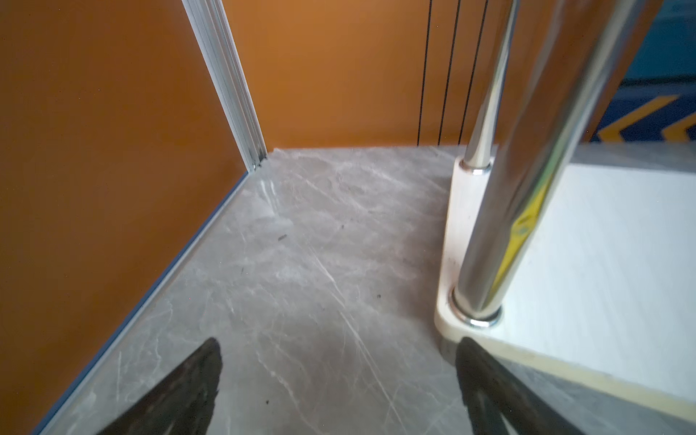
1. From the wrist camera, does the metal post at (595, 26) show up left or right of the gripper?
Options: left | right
right
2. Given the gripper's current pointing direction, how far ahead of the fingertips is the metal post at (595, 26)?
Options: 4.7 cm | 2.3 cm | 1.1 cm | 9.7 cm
1.1 cm
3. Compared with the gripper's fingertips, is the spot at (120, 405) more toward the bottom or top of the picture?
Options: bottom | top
bottom
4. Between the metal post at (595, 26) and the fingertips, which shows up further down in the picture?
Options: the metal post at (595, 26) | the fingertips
the fingertips
